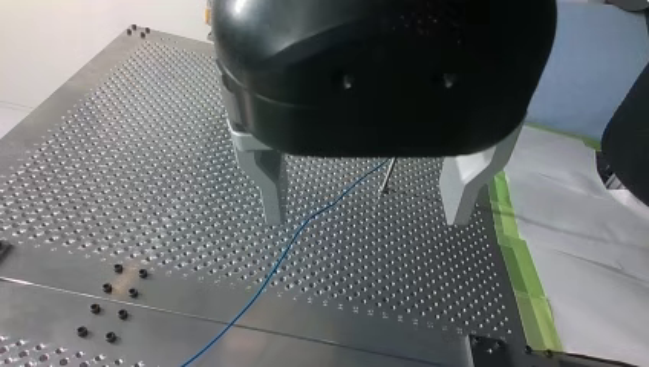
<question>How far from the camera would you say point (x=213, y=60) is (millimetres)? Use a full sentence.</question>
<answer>Seen from the camera, point (x=213, y=60) lies at a depth of 1018 millimetres.</answer>
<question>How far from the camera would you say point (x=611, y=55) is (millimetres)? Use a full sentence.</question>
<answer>Seen from the camera, point (x=611, y=55) lies at a depth of 1306 millimetres.</answer>
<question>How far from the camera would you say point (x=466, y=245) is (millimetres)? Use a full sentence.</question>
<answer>Seen from the camera, point (x=466, y=245) lies at a depth of 739 millimetres.</answer>
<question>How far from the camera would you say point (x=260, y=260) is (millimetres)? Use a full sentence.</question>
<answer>Seen from the camera, point (x=260, y=260) lies at a depth of 625 millimetres.</answer>
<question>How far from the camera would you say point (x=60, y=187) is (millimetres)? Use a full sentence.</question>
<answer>Seen from the camera, point (x=60, y=187) lies at a depth of 647 millimetres.</answer>
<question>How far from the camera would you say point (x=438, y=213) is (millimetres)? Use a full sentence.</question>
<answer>Seen from the camera, point (x=438, y=213) lies at a depth of 783 millimetres.</answer>
